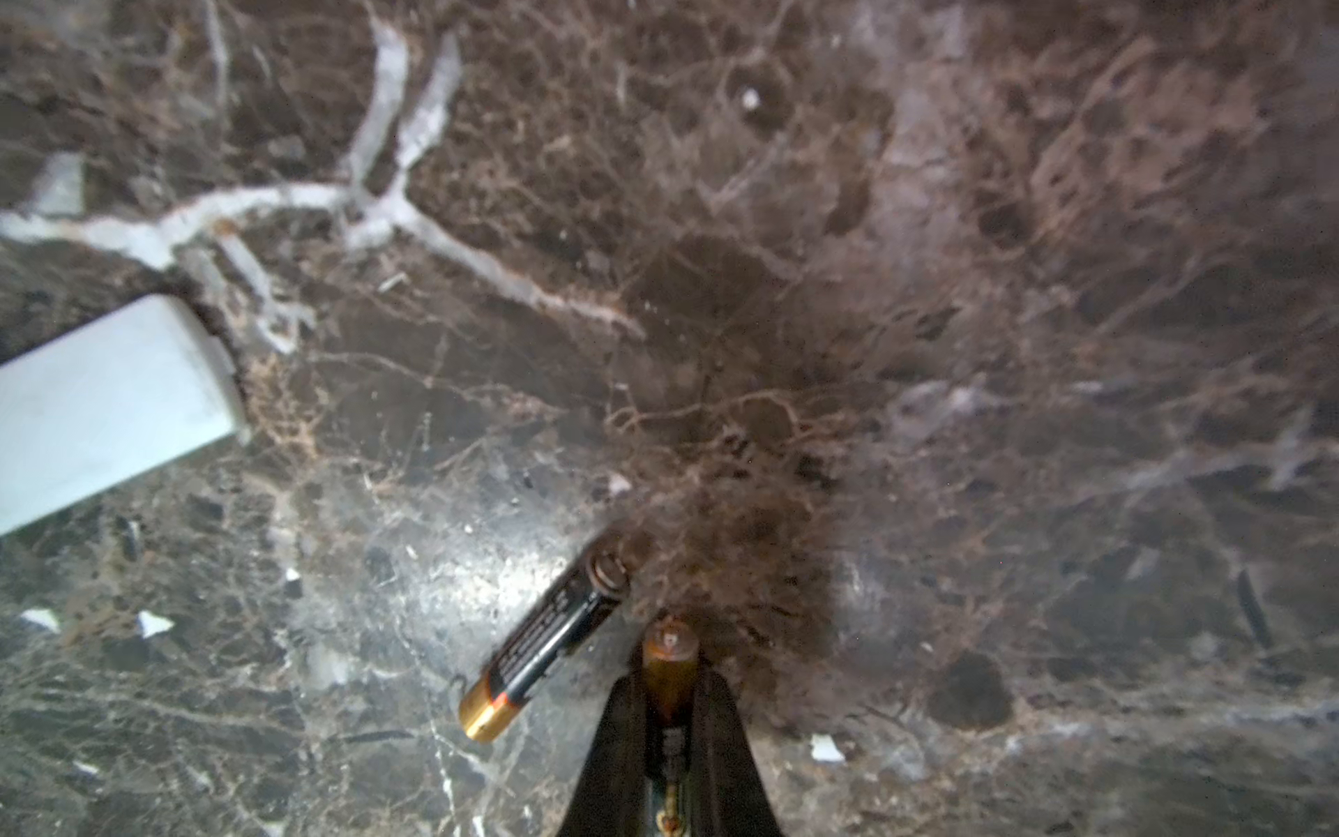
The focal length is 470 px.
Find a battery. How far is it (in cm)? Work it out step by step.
Position in the image: (593, 585)
Edges: (463, 728), (641, 532)
Span in pixels = √((641 − 463)² + (728 − 532)²) = 265 px
Real span ≈ 5.0 cm
Depth = focal length × real span ÷ span in pixels = 470 × 5.0 ÷ 265 = 8.9 cm
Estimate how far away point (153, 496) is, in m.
0.096
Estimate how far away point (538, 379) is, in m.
0.084
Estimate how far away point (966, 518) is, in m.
0.083
